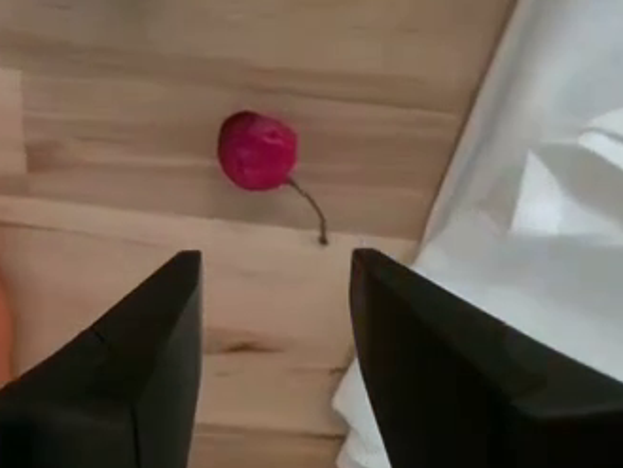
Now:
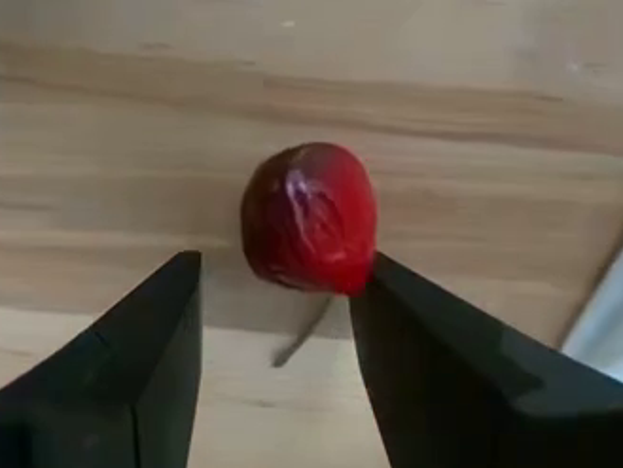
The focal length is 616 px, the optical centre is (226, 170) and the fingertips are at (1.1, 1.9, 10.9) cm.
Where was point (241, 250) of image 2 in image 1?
[223, 171]
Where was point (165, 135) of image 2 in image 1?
[192, 99]
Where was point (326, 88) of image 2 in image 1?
[281, 73]
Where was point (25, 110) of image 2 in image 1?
[117, 85]
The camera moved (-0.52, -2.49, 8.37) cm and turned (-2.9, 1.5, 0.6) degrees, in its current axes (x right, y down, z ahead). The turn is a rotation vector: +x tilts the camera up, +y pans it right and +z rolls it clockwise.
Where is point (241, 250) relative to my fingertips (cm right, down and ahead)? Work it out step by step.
In image 1: (223, 171)
Lens distortion: small
Corrected for the turn = (223, 171) rotated by (2.9, -1.5, -0.6) degrees = (207, 140)
Parallax in y = 140 - 250 = -110 px
Pixels from centre = 140 - 170 = -30 px
Depth = (focal length * move down - pixels from centre * move ahead) / parallax = (616 * (-2.49) - (-30) * 8.37) / (-110) = (-1533.84 - (-251.1)) / (-110) = -1282.74 / (-110) = 11.7 cm
Right of the camera = (x - centre x) * depth / focal length = (241 - 226) * 11.7 / 616 = 0.3 cm
Down from the camera = (y - centre y) * depth / focal length = (250 - 170) * 11.7 / 616 = 1.5 cm
Offset = (right, down, depth) - fingertips = (0.3, 1.5, 11.7) - (1.1, 1.9, 10.9) = (-0.8, -0.4, 0.8) cm
Would closing now pinch that exact spot? maybe
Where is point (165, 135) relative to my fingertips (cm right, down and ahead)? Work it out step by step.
In image 1: (192, 99)
Lens distortion: small
Corrected for the turn = (192, 99) rotated by (2.9, -1.5, -0.6) degrees = (175, 67)
Parallax in y = 67 - 135 = -68 px
Pixels from centre = 67 - 170 = -103 px
Depth = (focal length * move down - pixels from centre * move ahead) / parallax = (616 * (-2.49) - (-103) * 8.37) / (-68) = (-1533.84 - (-862.11)) / (-68) = -671.73 / (-68) = 9.9 cm
Right of the camera = (x - centre x) * depth / focal length = (165 - 226) * 9.9 / 616 = -1.0 cm
Down from the camera = (y - centre y) * depth / focal length = (135 - 170) * 9.9 / 616 = -0.6 cm
Offset = (right, down, depth) - fingertips = (-1.0, -0.6, 9.9) - (1.1, 1.9, 10.9) = (-2.1, -2.5, -1.0) cm
Would closing now pinch that exact spot? no
